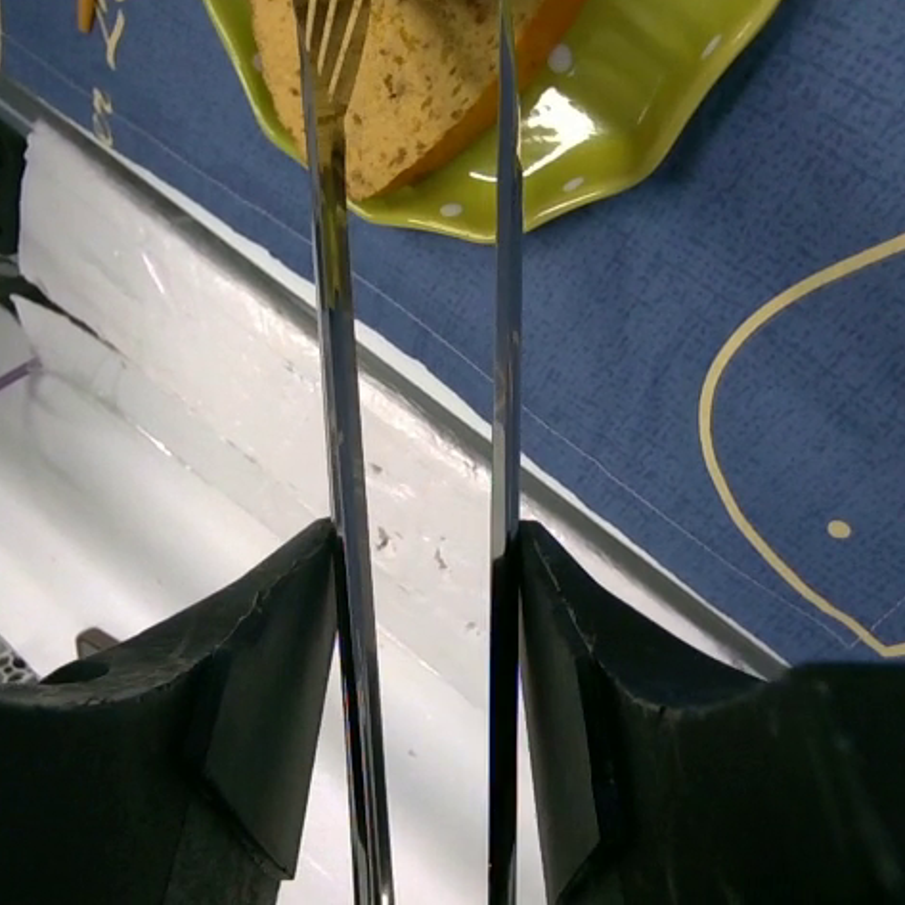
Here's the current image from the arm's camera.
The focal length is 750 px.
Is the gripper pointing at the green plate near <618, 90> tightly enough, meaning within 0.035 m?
No
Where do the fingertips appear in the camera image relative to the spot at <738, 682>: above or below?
Above
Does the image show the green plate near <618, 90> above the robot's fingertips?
Yes
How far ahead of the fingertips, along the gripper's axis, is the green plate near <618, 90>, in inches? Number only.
5.1
